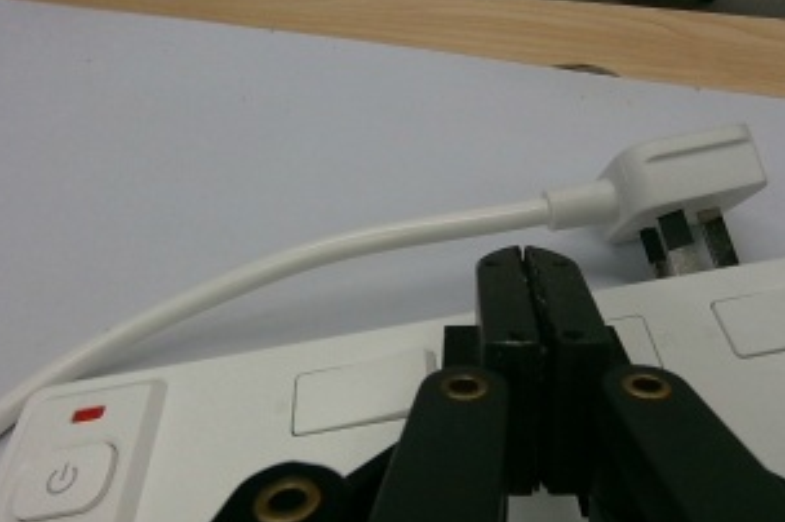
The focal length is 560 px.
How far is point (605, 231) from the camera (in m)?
0.153
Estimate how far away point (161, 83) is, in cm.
25.6
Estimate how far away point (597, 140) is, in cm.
19.4
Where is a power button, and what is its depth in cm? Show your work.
Location: (65, 479)
Edges: (18, 491), (111, 473)
Apparent size = sqrt((111 - 18)^2 + (491 - 473)^2) = 95 px
Real size ≈ 1.9 cm
Depth = focal length * real size / apparent size = 560 * 1.9 / 95 = 11.2 cm
